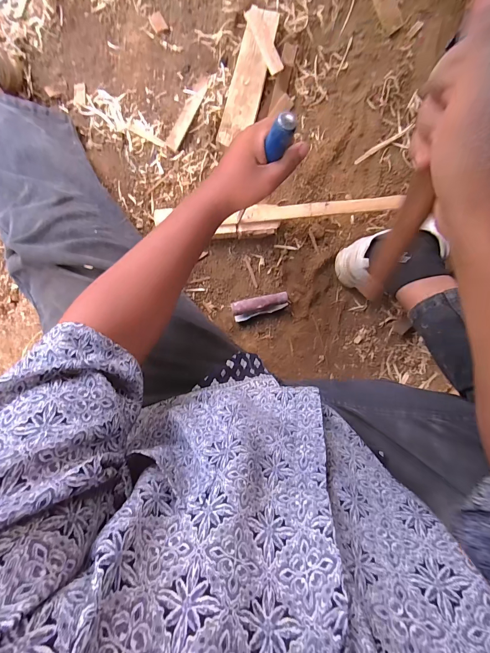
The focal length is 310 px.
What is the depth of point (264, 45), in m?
0.523
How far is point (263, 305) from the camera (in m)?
0.551
